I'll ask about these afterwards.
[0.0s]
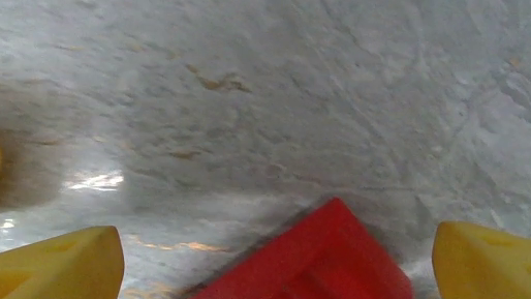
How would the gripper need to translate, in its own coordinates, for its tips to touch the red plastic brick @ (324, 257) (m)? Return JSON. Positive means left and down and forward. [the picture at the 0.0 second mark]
{"left_m": -0.010, "down_m": 0.001, "forward_m": -0.003}

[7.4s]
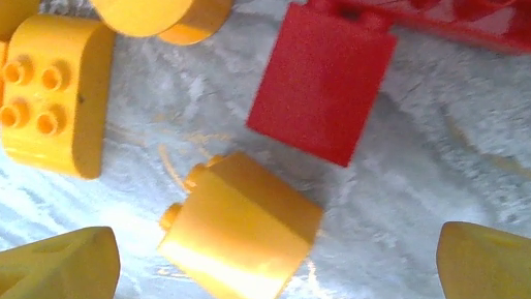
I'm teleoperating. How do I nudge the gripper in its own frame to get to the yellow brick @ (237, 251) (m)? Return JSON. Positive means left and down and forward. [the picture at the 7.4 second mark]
{"left_m": 0.012, "down_m": 0.020, "forward_m": 0.017}

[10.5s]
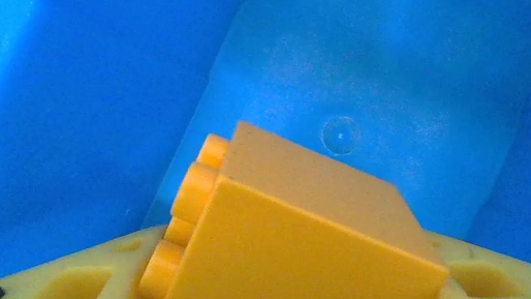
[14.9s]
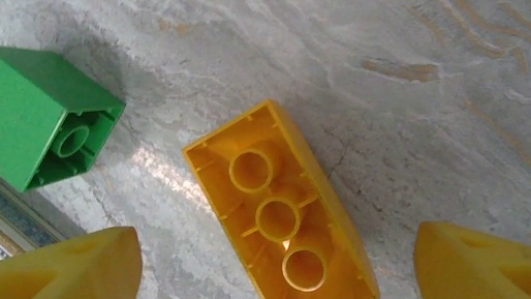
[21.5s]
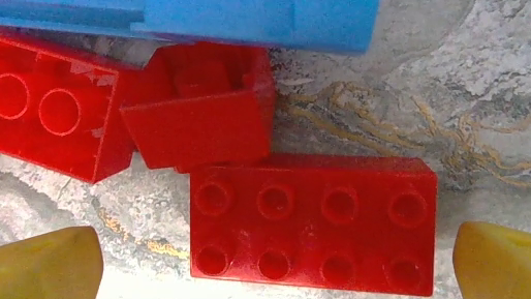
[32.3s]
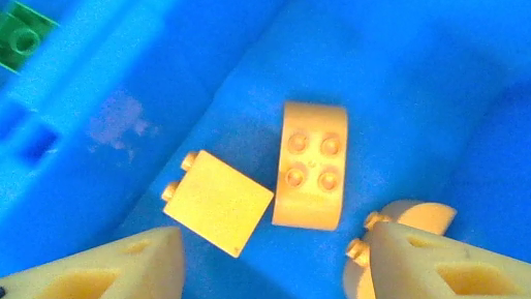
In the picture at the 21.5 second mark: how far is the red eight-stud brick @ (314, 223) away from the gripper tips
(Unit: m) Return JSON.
{"result_m": 0.013}

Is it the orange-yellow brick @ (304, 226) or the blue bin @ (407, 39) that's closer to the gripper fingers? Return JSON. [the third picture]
{"result": "orange-yellow brick"}

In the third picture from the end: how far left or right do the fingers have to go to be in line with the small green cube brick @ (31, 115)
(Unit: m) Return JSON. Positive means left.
{"left_m": 0.075}

